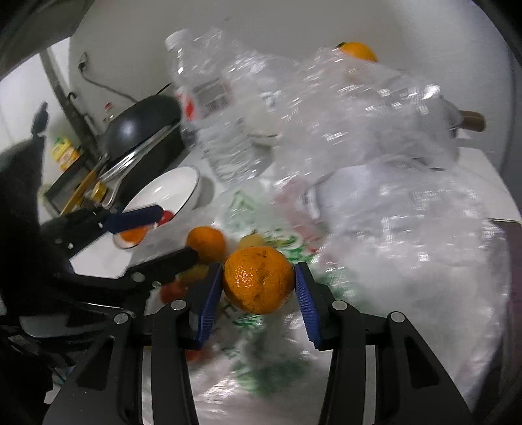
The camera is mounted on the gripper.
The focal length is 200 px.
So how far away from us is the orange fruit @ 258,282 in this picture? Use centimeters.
That's 10.2 cm.

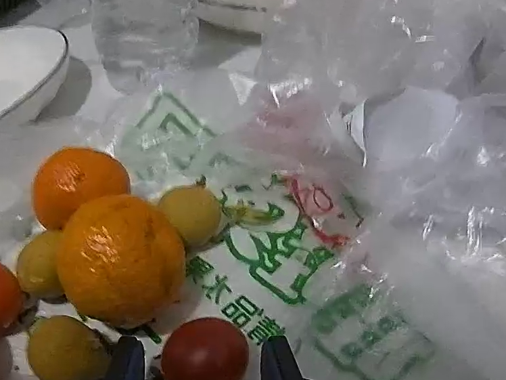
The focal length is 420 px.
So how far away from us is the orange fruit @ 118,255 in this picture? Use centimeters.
That's 12.5 cm.

